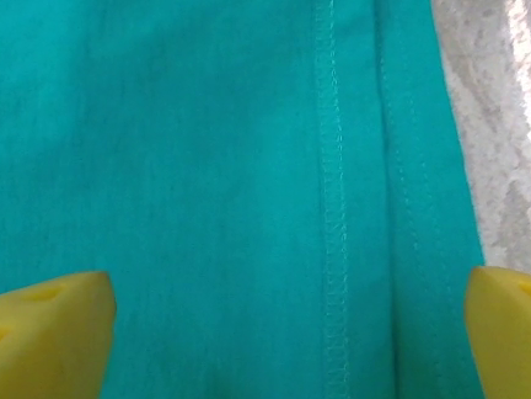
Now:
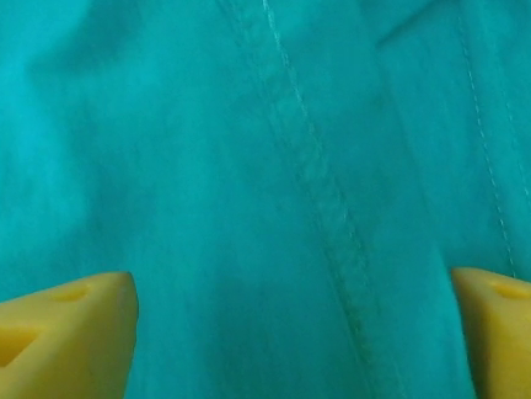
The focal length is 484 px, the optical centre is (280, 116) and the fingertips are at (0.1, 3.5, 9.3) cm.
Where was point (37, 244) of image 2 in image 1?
[21, 154]
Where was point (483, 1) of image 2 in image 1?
out of view
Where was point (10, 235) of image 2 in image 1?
[1, 145]
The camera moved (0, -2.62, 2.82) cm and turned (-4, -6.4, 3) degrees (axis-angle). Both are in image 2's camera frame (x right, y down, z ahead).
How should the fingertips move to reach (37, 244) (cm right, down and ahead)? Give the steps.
Match in image 1: (21, 154)
Lens distortion: small
Without the rotation = (21, 154) rotated by (4, 6.4, -3) degrees = (89, 130)
Parallax in y = 130 - 244 = -114 px
Pixels from centre = 130 - 116 = 14 px
Depth = (focal length * move down - pixels from centre * move ahead) / parallax = (484 * (-2.62) - 14 * 2.82) / (-114) = (-1268.08 - 39.48) / (-114) = -1307.56 / (-114) = 11.5 cm
Right of the camera = (x - centre x) * depth / focal length = (37 - 280) * 11.5 / 484 = -5.8 cm
Down from the camera = (y - centre y) * depth / focal length = (244 - 116) * 11.5 / 484 = 3.0 cm
From the fingertips = (right, down, depth) - fingertips = (-5.8, 3.0, 11.5) - (0.1, 3.5, 9.3) = (-5.9, -0.5, 2.2) cm
Between the fingers? no
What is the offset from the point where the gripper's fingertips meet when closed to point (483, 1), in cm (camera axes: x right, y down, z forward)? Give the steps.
Match in image 1: out of view, so can't triangulate
Depth ~ 10.7 cm
Right of the camera = (x - centre x) * depth / focal length = (483 - 280) * 10.7 / 484 = 4.5 cm
Down from the camera = (y - centre y) * depth / focal length = (1 - 116) * 10.7 / 484 = -2.5 cm
From the fingertips = (right, down, depth) - fingertips = (4.5, -2.5, 10.7) - (0.1, 3.5, 9.3) = (4.4, -6.0, 1.4) cm
Between the fingers? no
